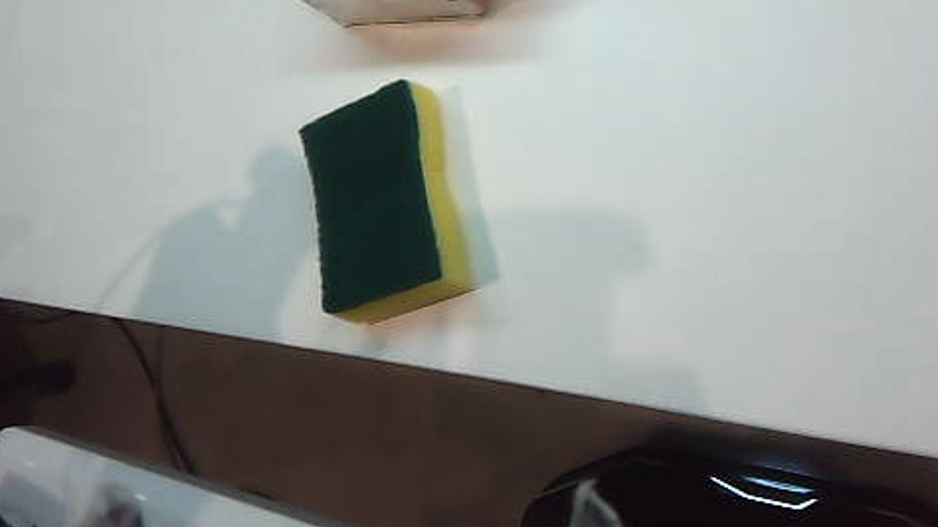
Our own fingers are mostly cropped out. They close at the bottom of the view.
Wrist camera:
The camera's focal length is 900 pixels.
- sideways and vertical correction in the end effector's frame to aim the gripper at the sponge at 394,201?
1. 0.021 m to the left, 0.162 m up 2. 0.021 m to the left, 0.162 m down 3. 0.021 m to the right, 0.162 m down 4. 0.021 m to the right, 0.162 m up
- 2.
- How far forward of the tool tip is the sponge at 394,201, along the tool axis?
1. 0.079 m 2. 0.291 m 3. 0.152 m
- 2.
